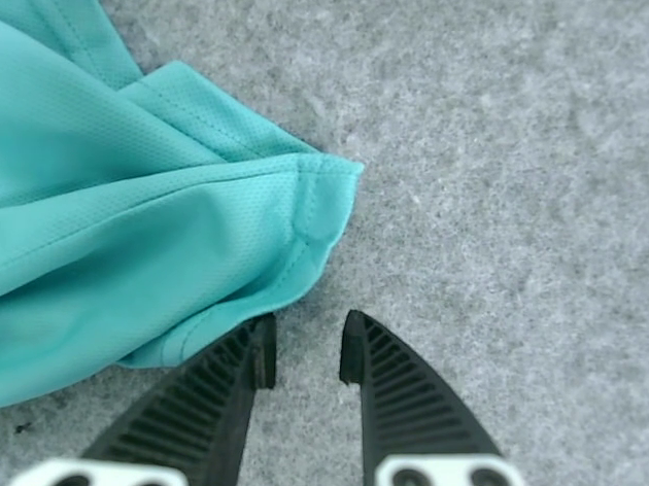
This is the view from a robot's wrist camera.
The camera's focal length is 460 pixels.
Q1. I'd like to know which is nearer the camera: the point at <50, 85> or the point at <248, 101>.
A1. point at <50, 85>

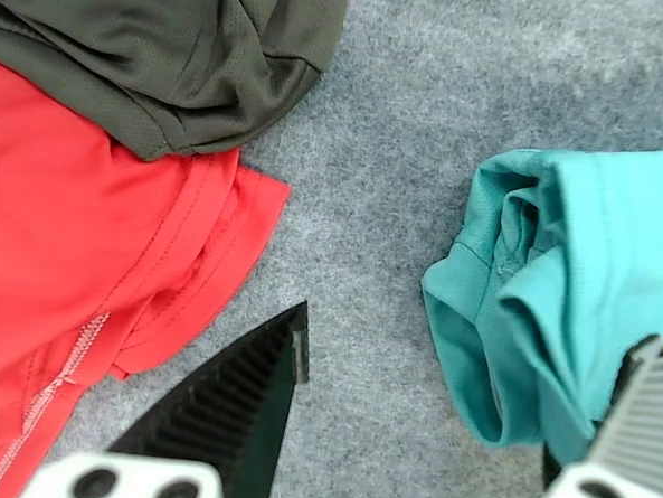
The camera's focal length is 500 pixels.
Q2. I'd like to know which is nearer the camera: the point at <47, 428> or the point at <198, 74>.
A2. point at <198, 74>

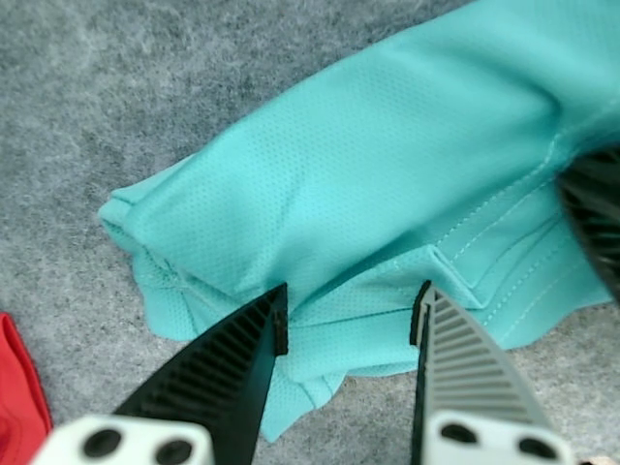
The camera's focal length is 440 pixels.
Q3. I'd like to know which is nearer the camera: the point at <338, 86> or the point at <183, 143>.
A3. point at <338, 86>

